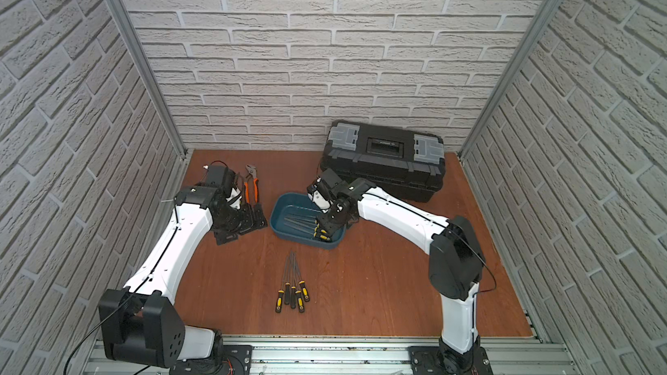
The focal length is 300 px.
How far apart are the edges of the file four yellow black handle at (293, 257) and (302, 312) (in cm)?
16.2
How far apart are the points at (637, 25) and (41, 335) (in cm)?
138.4
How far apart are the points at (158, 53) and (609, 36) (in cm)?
119.0
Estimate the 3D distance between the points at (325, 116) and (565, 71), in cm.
71.0
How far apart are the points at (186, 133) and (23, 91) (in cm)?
64.6
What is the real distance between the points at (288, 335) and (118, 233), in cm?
57.0
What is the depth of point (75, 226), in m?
0.697
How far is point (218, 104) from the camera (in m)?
1.098
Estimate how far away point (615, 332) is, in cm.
65.2
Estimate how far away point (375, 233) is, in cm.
99.8
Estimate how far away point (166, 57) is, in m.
0.957
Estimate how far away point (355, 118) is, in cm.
114.4
